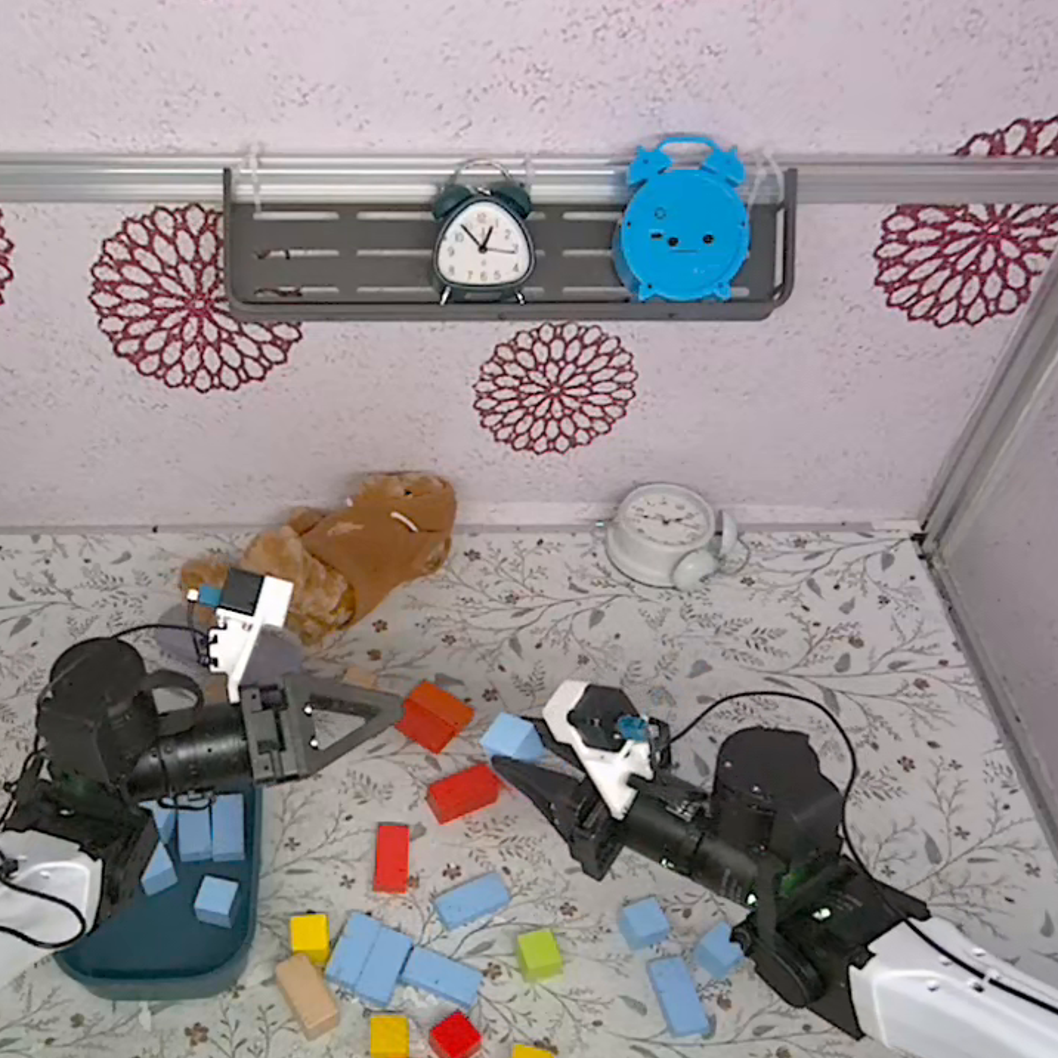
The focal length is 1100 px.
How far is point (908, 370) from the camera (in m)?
1.125
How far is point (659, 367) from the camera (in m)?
1.132
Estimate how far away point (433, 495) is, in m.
1.163
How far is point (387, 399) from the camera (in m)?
1.153
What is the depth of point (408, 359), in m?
1.121
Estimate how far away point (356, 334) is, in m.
1.099
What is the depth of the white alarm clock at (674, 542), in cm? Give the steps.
Actual size ≈ 12.3 cm
Endpoints: (635, 580), (712, 503)
Size in pixels = sqrt((712 - 635)^2 + (580 - 503)^2) = 109 px
Distance = focal length * actual size / size in pixels = 1100 * 12.3 / 109 = 124.1 cm
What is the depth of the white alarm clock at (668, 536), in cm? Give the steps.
Actual size ≈ 14.0 cm
Endpoints: (624, 492), (712, 580)
Size in pixels = sqrt((712 - 624)^2 + (580 - 492)^2) = 124 px
Distance = focal length * actual size / size in pixels = 1100 * 14.0 / 124 = 124.2 cm
